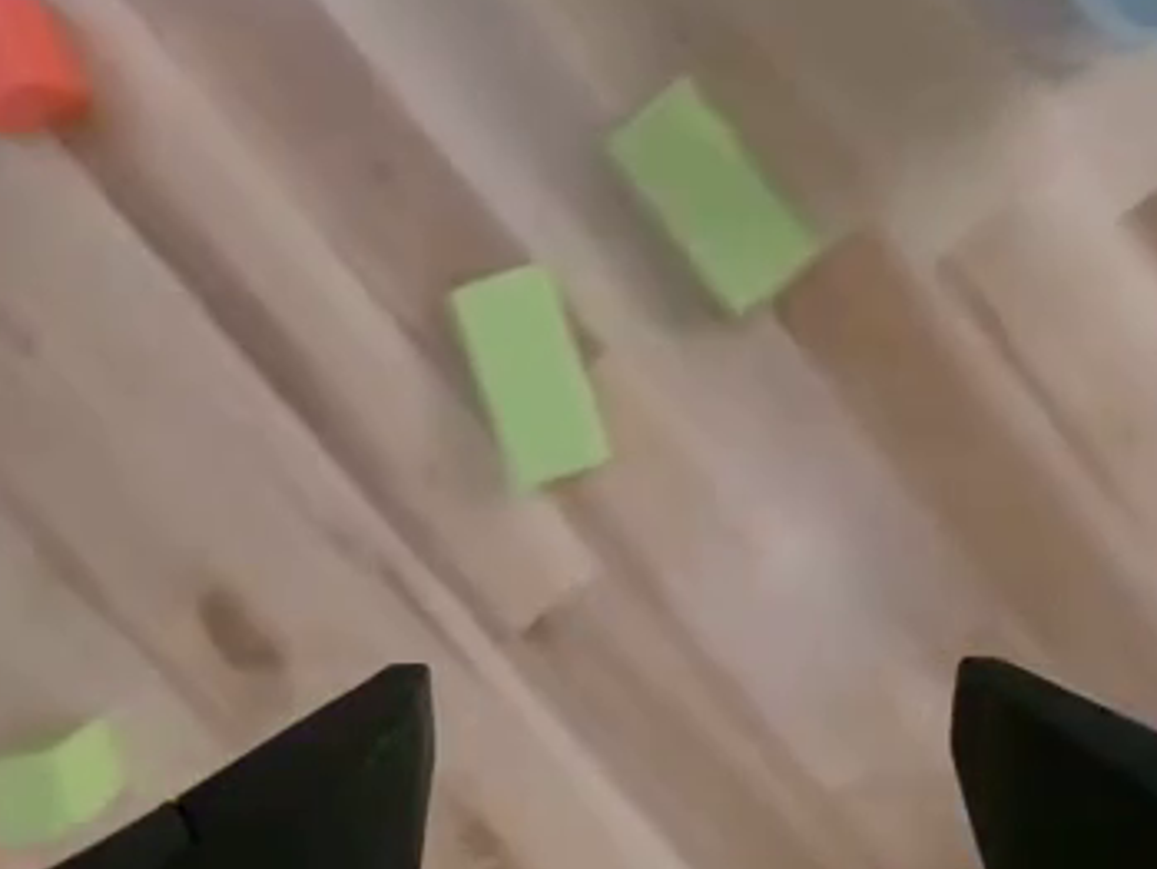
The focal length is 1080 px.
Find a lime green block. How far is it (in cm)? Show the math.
Pixel: (684, 157)
Edges: (646, 111), (781, 287)
Apparent size = sqrt((781 - 646)^2 + (287 - 111)^2) = 222 px
Physical size: about 6.2 cm
Depth = focal length * physical size / apparent size = 1080 * 6.2 / 222 = 30.2 cm
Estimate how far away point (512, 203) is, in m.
0.32
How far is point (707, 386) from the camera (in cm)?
32.8
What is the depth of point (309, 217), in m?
0.33
